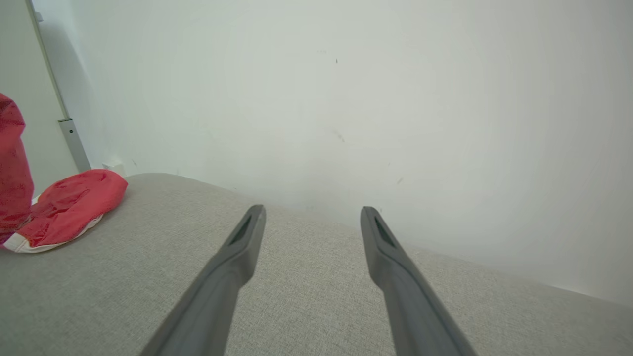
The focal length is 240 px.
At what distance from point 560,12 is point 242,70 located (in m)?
0.64

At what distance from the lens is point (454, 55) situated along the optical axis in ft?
1.43

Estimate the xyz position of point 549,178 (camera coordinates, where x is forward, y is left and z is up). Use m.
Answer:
(0.446, -0.447, -0.005)

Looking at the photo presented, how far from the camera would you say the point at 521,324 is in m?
0.24

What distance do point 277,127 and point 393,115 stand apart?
0.30 m

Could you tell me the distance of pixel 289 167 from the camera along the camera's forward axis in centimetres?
68.4

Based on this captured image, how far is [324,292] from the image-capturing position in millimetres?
258

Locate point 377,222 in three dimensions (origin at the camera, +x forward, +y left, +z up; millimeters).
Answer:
(96, -25, -18)

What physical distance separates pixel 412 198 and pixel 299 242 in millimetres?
348

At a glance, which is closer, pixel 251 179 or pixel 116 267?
pixel 116 267

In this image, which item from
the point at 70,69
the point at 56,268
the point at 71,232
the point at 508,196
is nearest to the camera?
the point at 56,268

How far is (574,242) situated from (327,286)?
1.807ft

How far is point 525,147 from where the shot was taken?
44.4cm

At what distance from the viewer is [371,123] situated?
0.55 metres

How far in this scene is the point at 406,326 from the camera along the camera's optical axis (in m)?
0.06

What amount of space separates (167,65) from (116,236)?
0.60 m

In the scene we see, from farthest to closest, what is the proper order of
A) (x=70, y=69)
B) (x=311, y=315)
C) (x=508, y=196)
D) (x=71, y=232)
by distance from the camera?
(x=70, y=69)
(x=508, y=196)
(x=71, y=232)
(x=311, y=315)

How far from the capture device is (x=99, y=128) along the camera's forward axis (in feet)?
3.33

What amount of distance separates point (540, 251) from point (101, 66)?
1420 mm

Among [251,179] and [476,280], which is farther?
[251,179]

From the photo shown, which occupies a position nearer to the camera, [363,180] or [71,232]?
[71,232]

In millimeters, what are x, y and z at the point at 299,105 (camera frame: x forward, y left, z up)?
(598, 36, 175)

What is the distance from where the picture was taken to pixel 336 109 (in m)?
0.56
